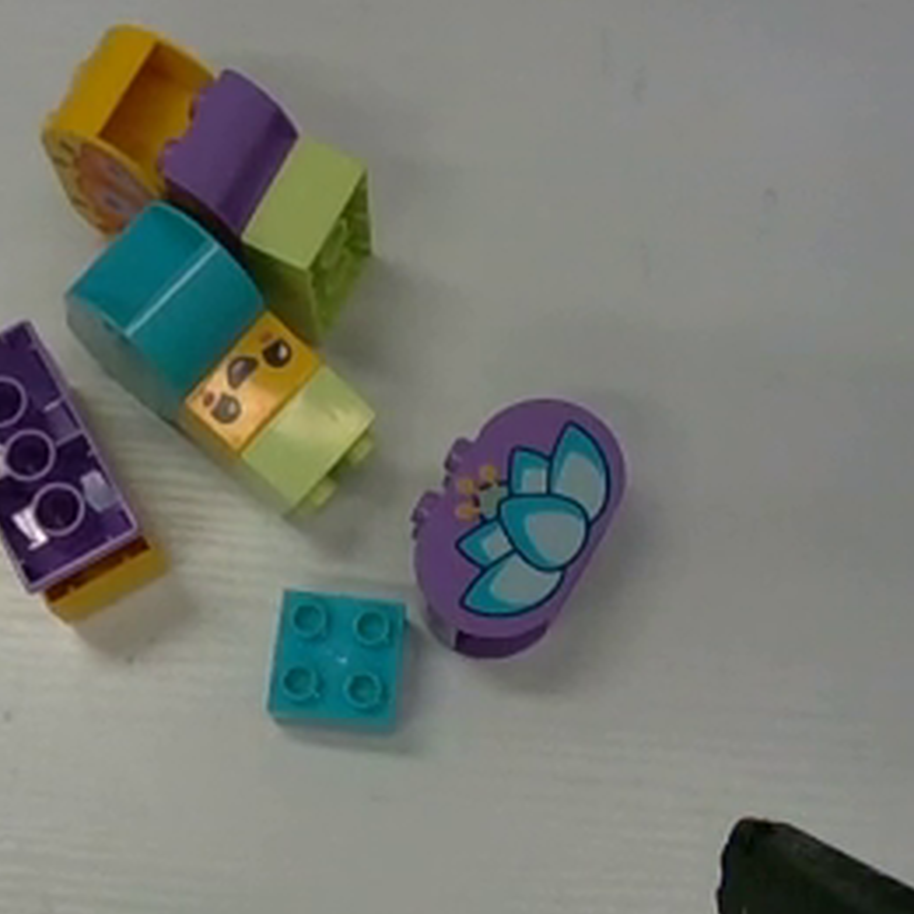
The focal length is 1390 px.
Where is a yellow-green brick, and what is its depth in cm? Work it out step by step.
Pixel: (306, 243)
Opposite edges: (273, 305), (354, 158)
Size in the image = √((354 - 273)² + (305 - 158)²) = 168 px
True size ≈ 4.2 cm
Distance = focal length · true size / size in the image = 1390 · 4.2 / 168 = 34.8 cm
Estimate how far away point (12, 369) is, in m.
0.346
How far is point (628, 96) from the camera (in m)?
0.385
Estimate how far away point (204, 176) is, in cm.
32.6
